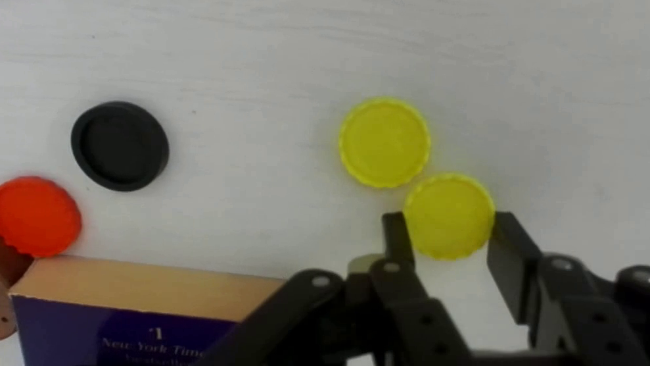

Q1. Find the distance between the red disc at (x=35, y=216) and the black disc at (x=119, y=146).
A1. A string stretched from the red disc at (x=35, y=216) to the black disc at (x=119, y=146) would measure 4.7cm.

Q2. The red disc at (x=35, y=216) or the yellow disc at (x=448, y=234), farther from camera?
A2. For the red disc at (x=35, y=216) versus the yellow disc at (x=448, y=234), the deeper object is the red disc.

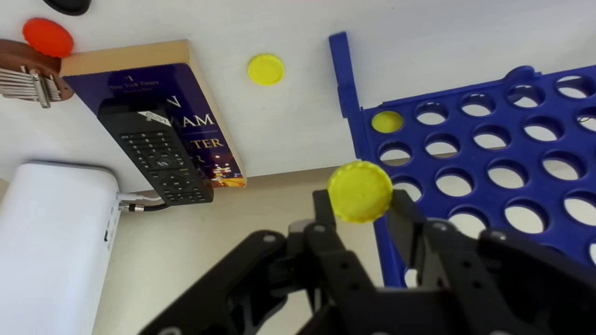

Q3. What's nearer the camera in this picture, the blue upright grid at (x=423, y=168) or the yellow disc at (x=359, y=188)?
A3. When the blue upright grid at (x=423, y=168) and the yellow disc at (x=359, y=188) are compared by distance to the camera, the closer is the yellow disc.

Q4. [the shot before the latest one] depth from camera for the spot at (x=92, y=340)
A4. Seen from the camera, the spot at (x=92, y=340) lies at a depth of 18.1cm.

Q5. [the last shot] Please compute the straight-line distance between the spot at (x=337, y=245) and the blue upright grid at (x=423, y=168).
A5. As the crow flies, the spot at (x=337, y=245) to the blue upright grid at (x=423, y=168) is 15.0cm.

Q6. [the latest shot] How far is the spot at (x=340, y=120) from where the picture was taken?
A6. The spot at (x=340, y=120) is at a depth of 37.0cm.

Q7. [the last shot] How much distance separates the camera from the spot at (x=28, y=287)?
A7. The spot at (x=28, y=287) appears at a camera distance of 32.2cm.

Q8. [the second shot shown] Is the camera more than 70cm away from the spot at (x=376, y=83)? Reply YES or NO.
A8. NO

